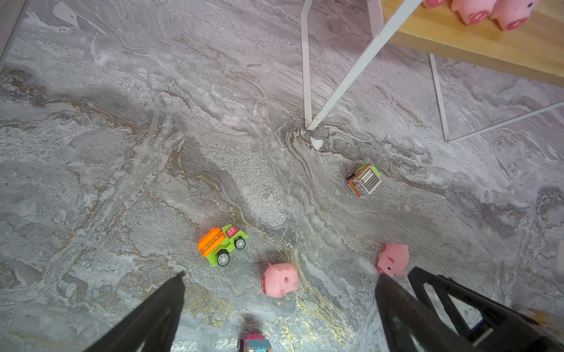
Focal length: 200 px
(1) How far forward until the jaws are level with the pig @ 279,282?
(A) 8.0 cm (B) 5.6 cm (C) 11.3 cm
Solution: (A) 8.0 cm
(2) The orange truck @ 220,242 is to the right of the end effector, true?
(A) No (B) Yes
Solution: (A) No
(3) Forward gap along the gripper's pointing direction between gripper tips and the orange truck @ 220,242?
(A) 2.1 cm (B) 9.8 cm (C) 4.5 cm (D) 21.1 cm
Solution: (B) 9.8 cm
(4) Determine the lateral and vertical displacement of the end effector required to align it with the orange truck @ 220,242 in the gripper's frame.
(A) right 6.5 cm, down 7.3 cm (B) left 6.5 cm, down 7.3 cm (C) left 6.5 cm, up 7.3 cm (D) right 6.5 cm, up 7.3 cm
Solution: (B) left 6.5 cm, down 7.3 cm
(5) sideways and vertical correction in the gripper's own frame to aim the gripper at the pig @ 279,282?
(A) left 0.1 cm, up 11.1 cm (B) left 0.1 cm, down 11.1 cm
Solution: (B) left 0.1 cm, down 11.1 cm
